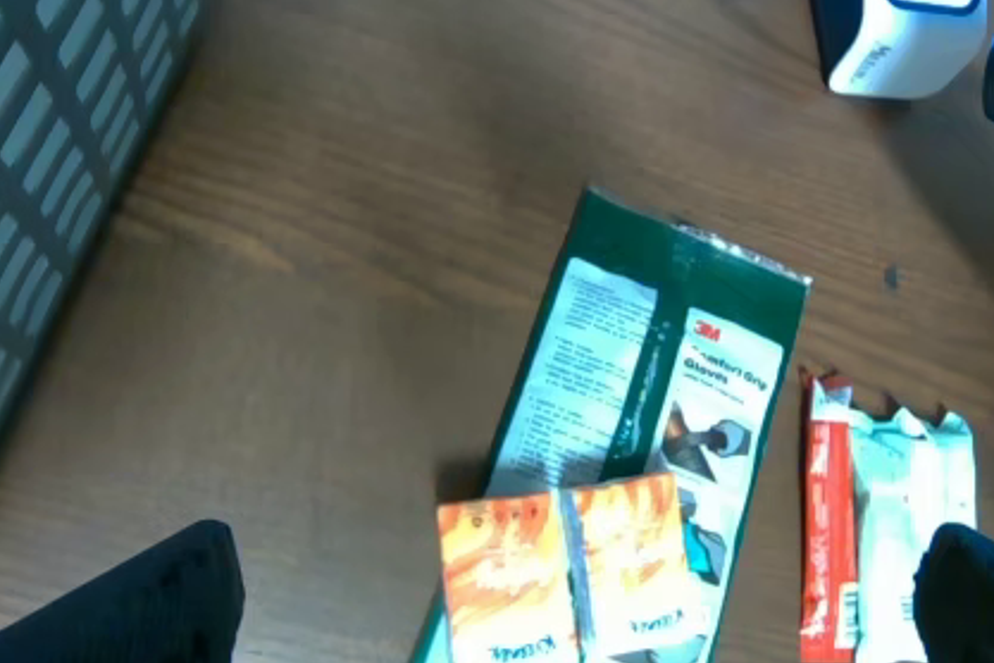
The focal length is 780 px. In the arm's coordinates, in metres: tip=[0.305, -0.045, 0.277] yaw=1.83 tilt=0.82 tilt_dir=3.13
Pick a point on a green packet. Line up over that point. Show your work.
Green packet: pixel (649, 378)
Spot straight below the gripper: (393, 552)
Offset right in the image ≈ 0.123 m
Offset up in the image ≈ 0.088 m
Image right, in the arm's axes = (cos(yaw), sin(yaw)) = (cos(1.83), sin(1.83)) = (-0.256, 0.967)
Image up, in the arm's axes = (-sin(yaw), cos(yaw)) = (-0.967, -0.256)
Move = offset right × image right + offset up × image up = 0.123 × (-0.256, 0.967) + 0.088 × (-0.967, -0.256) = (-0.117, 0.096) m
New position = tip + move = (0.305, -0.045) + (-0.117, 0.096) = (0.188, 0.051) m
Distance to move = √((-0.117)² + 0.096²) = 0.151 m
Already lined up (within 0.02 m)? 0.151 ≥ 0.02, so no
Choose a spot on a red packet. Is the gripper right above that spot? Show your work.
Red packet: pixel (830, 604)
Spot straight below the gripper: (393, 552)
Offset right in the image ≈ 0.220 m
Offset up in the image ≈ -0.023 m
Image right, in the arm's axes = (cos(yaw), sin(yaw)) = (cos(1.83), sin(1.83)) = (-0.256, 0.967)
Image up, in the arm's axes = (-sin(yaw), cos(yaw)) = (-0.967, -0.256)
Move = offset right × image right + offset up × image up = 0.220 × (-0.256, 0.967) + (-0.023) × (-0.967, -0.256) = (-0.034, 0.219) m
New position = tip + move = (0.305, -0.045) + (-0.034, 0.219) = (0.271, 0.174) m
Distance to move = √((-0.034)² + 0.219²) = 0.222 m
Lined up (within 0.02 m)? 0.222 ≥ 0.02, so no
